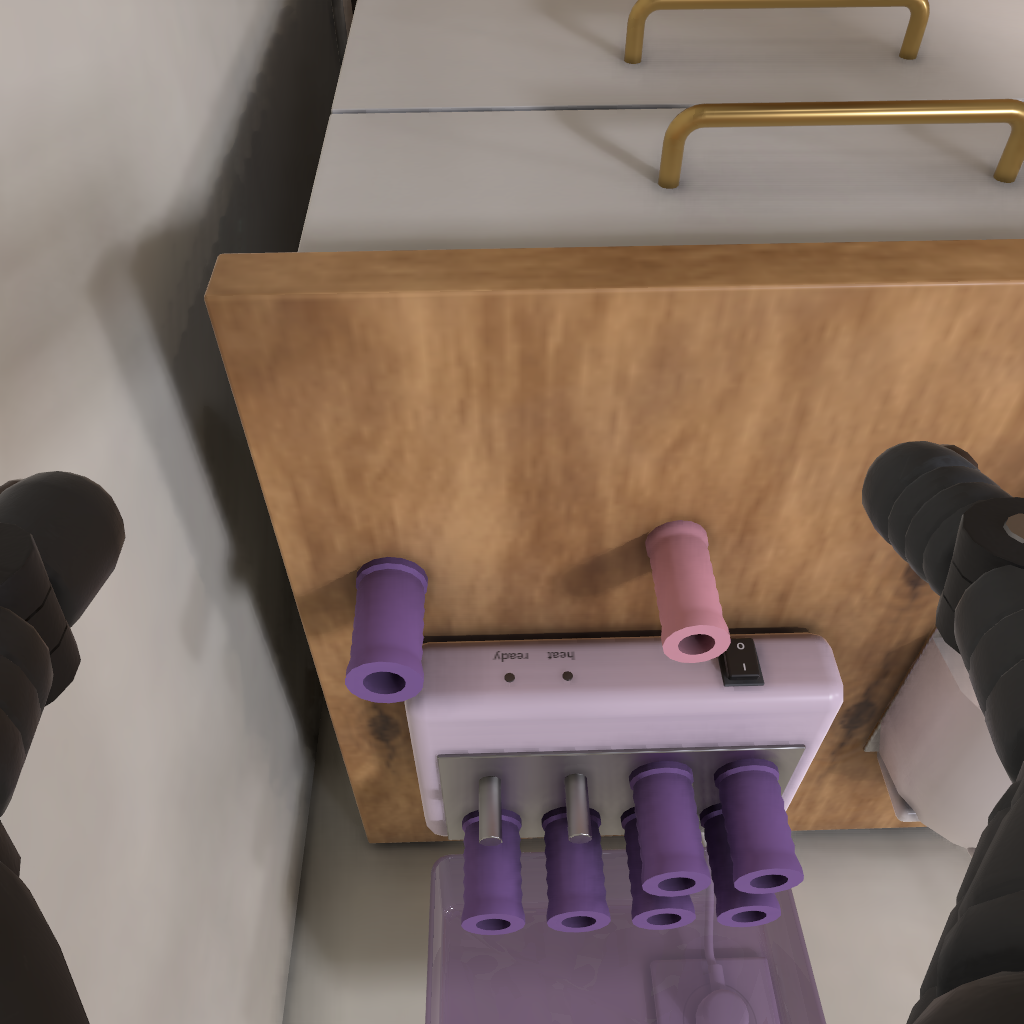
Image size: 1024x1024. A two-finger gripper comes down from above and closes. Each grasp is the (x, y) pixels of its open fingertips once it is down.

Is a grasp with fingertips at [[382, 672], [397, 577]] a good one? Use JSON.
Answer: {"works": true}

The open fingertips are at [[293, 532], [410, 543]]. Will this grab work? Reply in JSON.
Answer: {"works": false, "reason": "misses"}

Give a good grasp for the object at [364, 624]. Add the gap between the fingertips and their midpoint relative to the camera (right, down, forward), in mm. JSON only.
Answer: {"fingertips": [[327, 624], [448, 631]], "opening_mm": 57, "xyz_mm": [-59, 56, 434]}

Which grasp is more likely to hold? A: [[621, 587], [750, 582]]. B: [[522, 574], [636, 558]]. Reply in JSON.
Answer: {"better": "A", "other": "misses"}

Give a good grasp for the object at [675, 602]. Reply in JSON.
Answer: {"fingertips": [[630, 598], [741, 579]]}

